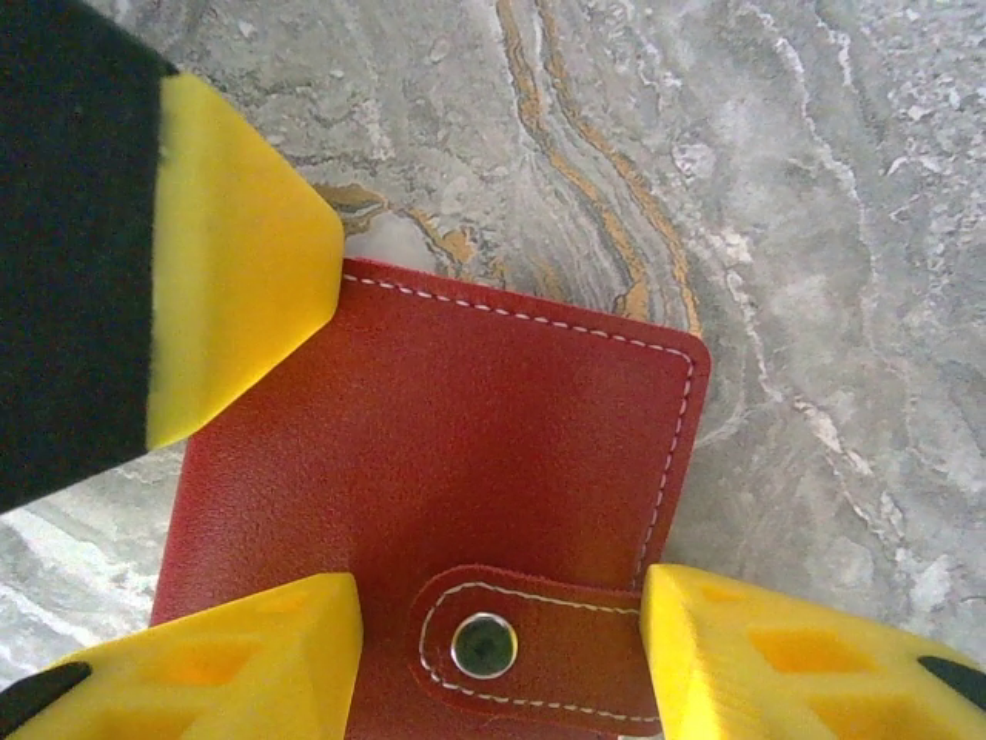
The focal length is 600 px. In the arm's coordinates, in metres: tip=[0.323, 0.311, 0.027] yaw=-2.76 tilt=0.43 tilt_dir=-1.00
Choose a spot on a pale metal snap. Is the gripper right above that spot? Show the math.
Pale metal snap: pixel (484, 640)
Where the gripper would land: (501, 598)
Offset right in the image ≈ -0.002 m
Offset up in the image ≈ -0.006 m
Image right, in the arm's axes = (cos(yaw), sin(yaw)) = (cos(-2.76), sin(-2.76)) = (-0.928, -0.372)
Image up, in the arm's axes = (-sin(yaw), cos(yaw)) = (0.372, -0.928)
Move = offset right × image right + offset up × image up = -0.002 × (-0.928, -0.372) + (-0.006) × (0.372, -0.928) = (0.000, 0.006) m
Target = tip + move = (0.323, 0.311) + (0.000, 0.006) = (0.323, 0.317) m
Distance to move = √(0.000² + 0.006²) = 0.006 m
Lined up (within 0.02 m)? 0.006 < 0.02, so yes
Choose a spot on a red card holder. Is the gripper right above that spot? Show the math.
Red card holder: pixel (473, 447)
Where the gripper would land: (501, 598)
Offset right in the image ≈ -0.003 m
Offset up in the image ≈ 0.024 m
Image right, in the arm's axes = (cos(yaw), sin(yaw)) = (cos(-2.76), sin(-2.76)) = (-0.928, -0.372)
Image up, in the arm's axes = (-sin(yaw), cos(yaw)) = (0.372, -0.928)
Move = offset right × image right + offset up × image up = -0.003 × (-0.928, -0.372) + 0.024 × (0.372, -0.928) = (0.012, -0.021) m
Target = tip + move = (0.323, 0.311) + (0.012, -0.021) = (0.335, 0.290) m
Distance to move = √(0.012² + (-0.021)²) = 0.024 m
Lined up (within 0.02 m)? 0.024 ≥ 0.02, so no
